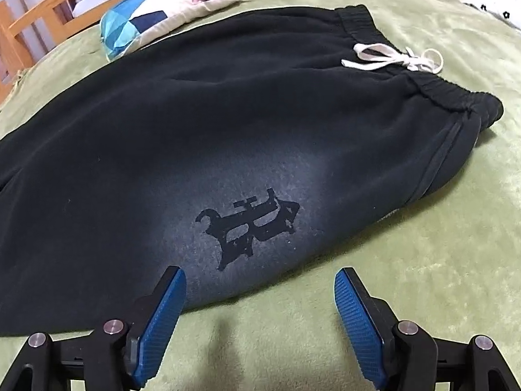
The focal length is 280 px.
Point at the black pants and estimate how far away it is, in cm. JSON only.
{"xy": [183, 146], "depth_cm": 23.9}
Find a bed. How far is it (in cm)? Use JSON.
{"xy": [482, 254], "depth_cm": 15.2}
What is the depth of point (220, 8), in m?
0.554
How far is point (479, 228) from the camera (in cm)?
16.3
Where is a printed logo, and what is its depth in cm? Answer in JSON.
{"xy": [251, 227], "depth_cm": 19.0}
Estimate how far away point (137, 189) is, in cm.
22.8
